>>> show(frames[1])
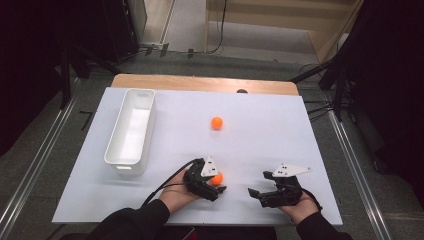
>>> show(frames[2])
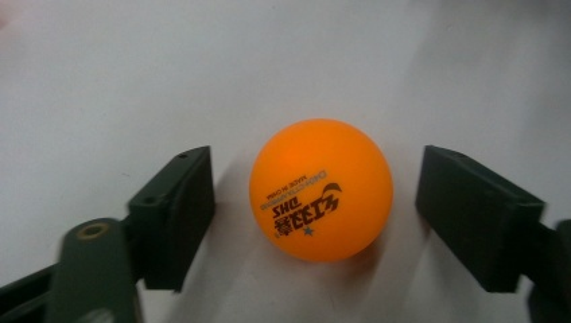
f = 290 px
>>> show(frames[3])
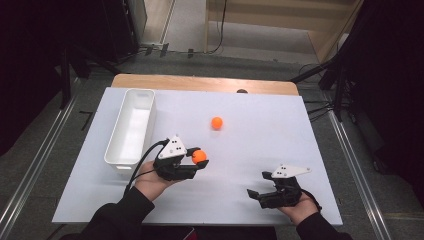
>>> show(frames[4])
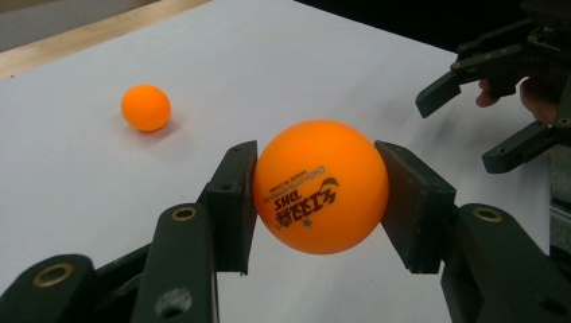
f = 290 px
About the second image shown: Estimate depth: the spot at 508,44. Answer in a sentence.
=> Along the camera's viewing axis, the spot at 508,44 is 0.14 meters out.
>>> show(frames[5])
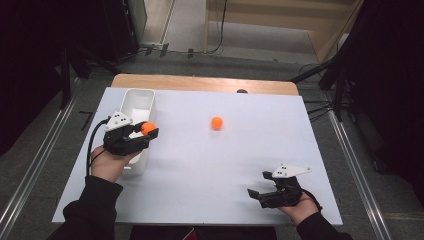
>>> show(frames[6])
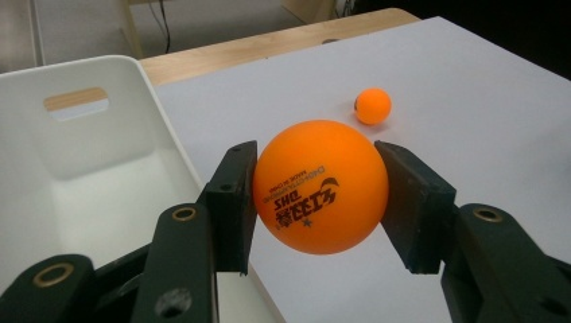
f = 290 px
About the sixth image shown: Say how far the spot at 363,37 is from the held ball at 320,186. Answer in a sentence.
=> The real-world distance between the spot at 363,37 and the held ball at 320,186 is approximately 0.47 meters.
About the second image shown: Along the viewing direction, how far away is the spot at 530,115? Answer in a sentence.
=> The distance between the lens and the spot at 530,115 is 0.12 meters.
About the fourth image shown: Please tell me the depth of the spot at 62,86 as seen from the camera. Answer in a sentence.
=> Looking through the camera, the spot at 62,86 is about 0.30 meters away.
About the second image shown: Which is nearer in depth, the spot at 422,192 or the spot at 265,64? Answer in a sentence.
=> Of the two, the spot at 422,192 and the spot at 265,64, the one nearest the camera is the spot at 422,192.
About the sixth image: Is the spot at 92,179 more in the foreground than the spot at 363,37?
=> yes
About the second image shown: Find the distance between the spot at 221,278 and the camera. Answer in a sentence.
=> The camera sees the spot at 221,278 at a depth of 0.09 meters.
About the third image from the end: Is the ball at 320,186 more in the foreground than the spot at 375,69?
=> yes
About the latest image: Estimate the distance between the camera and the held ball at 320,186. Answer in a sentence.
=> The distance from the camera to the held ball at 320,186 is 0.08 meters.
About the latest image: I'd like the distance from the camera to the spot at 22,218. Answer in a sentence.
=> As far as I can tell, the spot at 22,218 is 0.18 meters from the camera.
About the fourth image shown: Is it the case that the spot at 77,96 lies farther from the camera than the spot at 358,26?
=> no
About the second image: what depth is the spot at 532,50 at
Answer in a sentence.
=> The spot at 532,50 has a depth from the camera of 0.13 meters.
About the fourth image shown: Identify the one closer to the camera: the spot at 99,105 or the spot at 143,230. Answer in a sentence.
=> Checking the spot at 99,105 against the spot at 143,230, the one with less depth is the spot at 143,230.
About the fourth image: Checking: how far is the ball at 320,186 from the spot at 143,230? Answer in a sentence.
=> The straight-line distance between the ball at 320,186 and the spot at 143,230 is 0.17 meters.
